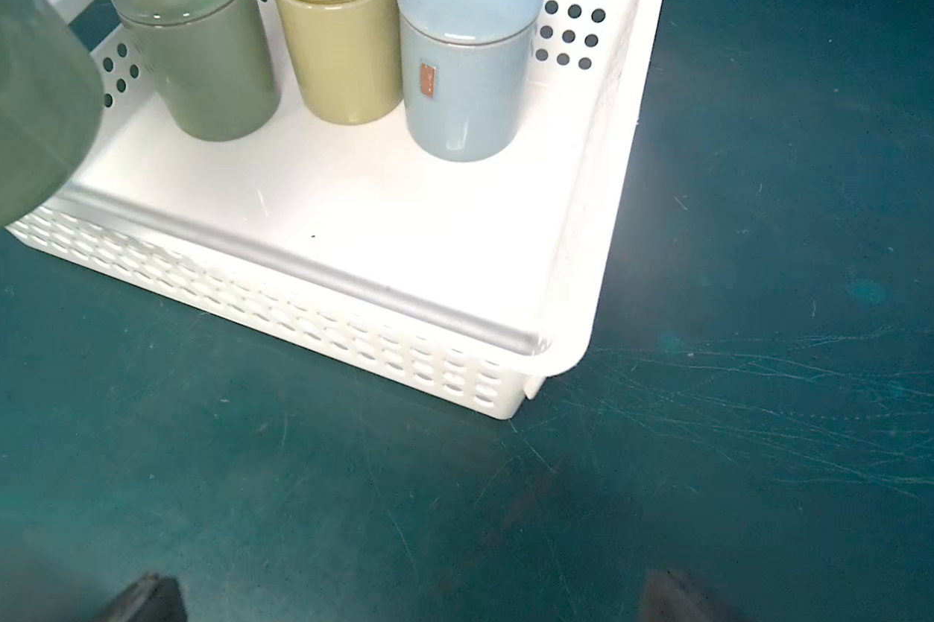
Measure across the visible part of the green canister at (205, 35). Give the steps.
True span ≈ 7.5 cm
Edge pixels: (143, 64), (258, 12)
Apparent span = √((258 - 143)² + (64 - 12)²) = 126 px
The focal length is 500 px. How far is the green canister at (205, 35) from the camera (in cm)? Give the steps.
Depth = focal length · true span / apparent span = 500 · 7.5 / 126 = 29.8 cm
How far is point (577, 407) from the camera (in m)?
0.260
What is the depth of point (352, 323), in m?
0.223
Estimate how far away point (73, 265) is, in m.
0.310
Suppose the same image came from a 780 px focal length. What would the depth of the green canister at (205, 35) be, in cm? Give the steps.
Depth = focal length · true span / apparent span = 780 · 7.5 / 126 = 46.4 cm
